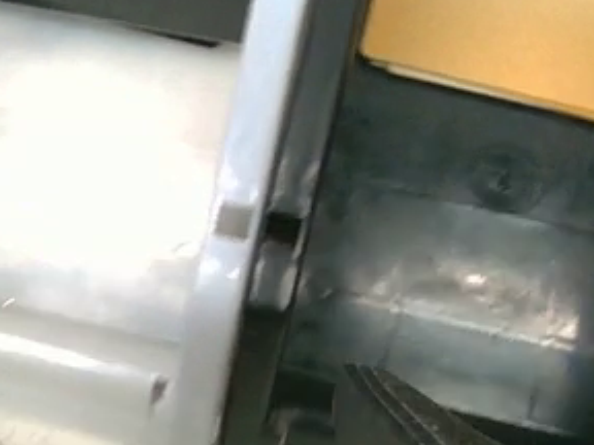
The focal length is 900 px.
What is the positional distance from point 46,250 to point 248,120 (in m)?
0.10

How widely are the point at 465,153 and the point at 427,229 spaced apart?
0.93 inches

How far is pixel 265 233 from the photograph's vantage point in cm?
17.8

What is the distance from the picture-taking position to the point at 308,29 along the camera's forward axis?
0.18 meters

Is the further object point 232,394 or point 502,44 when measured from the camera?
point 502,44

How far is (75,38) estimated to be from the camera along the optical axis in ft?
0.85

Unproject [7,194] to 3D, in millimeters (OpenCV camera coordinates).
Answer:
(-85, -8, 253)

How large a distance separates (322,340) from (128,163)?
0.07 meters

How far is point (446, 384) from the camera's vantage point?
0.825 feet

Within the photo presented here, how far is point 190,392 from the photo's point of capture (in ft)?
0.65

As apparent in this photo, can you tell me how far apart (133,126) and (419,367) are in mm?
106

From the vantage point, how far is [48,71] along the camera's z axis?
258mm

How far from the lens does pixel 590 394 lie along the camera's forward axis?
0.25 m

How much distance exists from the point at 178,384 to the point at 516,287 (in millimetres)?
106

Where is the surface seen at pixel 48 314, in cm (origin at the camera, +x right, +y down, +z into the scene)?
(-7.2, 2.6, 25.0)

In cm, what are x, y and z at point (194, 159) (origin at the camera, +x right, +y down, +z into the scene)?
(-3.0, -1.8, 25.6)

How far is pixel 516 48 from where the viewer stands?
10.08 inches

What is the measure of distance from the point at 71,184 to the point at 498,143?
0.397 feet

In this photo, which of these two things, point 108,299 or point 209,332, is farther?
point 108,299

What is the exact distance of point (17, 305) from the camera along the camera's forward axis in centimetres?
24.9

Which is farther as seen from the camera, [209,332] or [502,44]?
[502,44]
